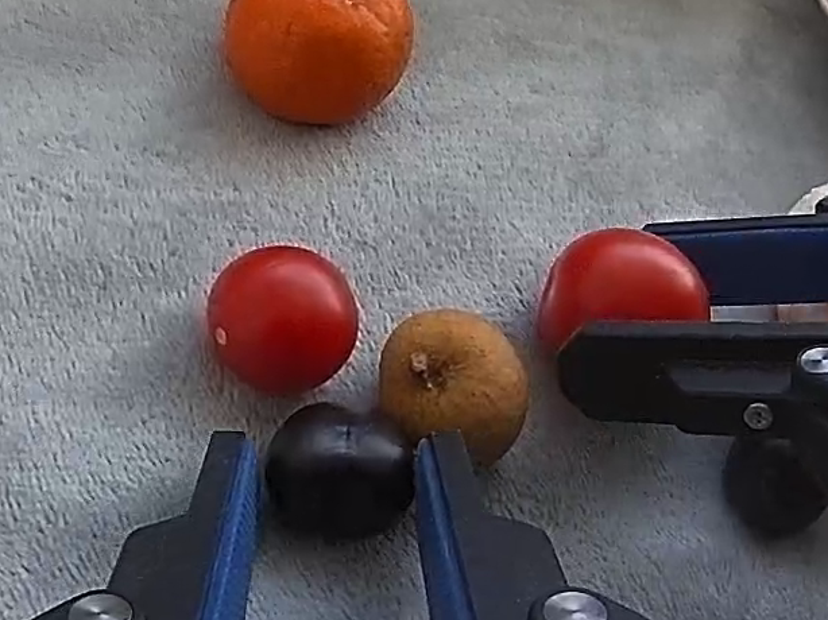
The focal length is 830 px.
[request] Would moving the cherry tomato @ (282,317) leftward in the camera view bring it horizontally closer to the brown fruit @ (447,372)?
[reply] no
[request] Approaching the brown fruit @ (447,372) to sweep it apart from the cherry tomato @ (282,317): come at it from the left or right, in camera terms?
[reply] left
